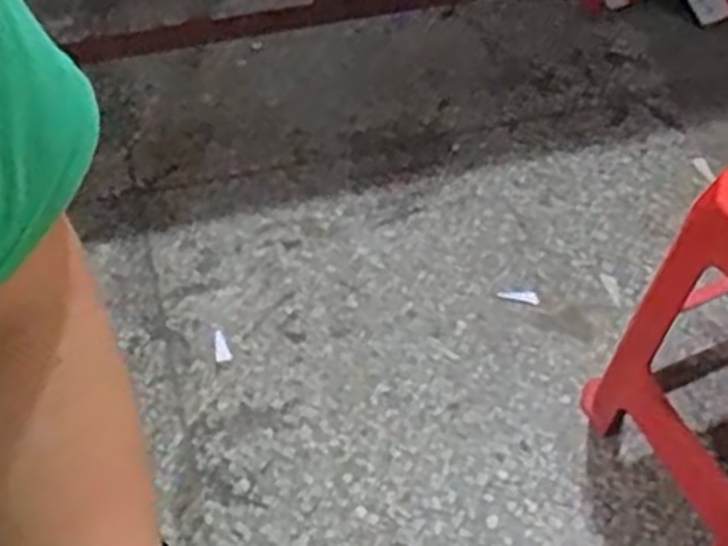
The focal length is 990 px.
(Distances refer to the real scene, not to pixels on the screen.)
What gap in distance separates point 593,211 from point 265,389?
2.158 ft

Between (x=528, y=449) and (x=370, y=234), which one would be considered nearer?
(x=528, y=449)

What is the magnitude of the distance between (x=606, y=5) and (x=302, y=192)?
0.919m

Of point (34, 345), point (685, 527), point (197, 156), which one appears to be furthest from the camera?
point (197, 156)

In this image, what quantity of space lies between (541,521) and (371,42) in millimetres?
1093

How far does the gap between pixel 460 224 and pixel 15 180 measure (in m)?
1.434

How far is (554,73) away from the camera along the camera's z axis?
1.965 m

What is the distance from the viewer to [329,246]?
1.649 meters

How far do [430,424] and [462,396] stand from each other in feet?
0.231

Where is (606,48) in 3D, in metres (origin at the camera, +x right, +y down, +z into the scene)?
(0.495, -0.457, 2.006)

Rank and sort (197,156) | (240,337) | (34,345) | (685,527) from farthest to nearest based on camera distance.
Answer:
(197,156), (240,337), (685,527), (34,345)

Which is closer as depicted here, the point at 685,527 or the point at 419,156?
the point at 685,527

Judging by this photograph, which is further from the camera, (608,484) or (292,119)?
(292,119)

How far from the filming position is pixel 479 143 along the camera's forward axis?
6.044 ft

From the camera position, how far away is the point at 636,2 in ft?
6.915

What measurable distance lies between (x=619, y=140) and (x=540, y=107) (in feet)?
0.568

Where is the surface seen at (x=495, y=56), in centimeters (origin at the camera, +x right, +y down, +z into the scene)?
(27.1, -44.3, 202.8)

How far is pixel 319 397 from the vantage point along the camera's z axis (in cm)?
147.1

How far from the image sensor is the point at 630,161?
5.794 feet

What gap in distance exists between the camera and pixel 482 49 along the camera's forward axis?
2.031m

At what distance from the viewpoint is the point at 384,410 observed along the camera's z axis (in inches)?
56.96

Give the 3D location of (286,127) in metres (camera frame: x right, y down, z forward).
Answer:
(-0.143, -0.271, 1.871)

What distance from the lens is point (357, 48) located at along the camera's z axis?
2.016 m
